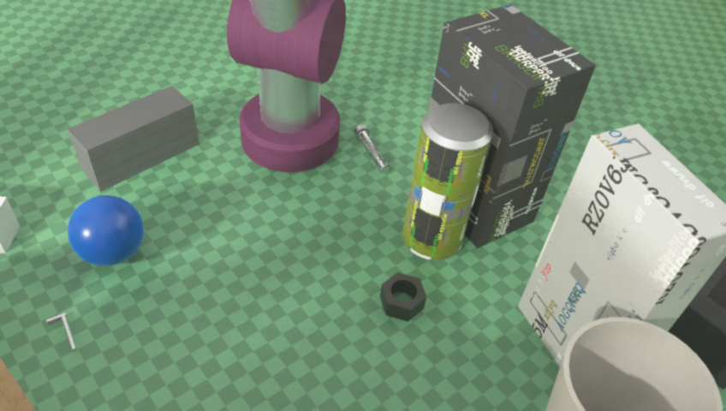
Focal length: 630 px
Please report the distance between the lens and the can at 445,179.

Roughly 47.1 centimetres.

Now determine: point 454,196 or the box at 624,241, which is farther from the camera?

That's point 454,196.

In this picture, how far from the camera is the nut at 407,288?

I'd say 51.4 centimetres.

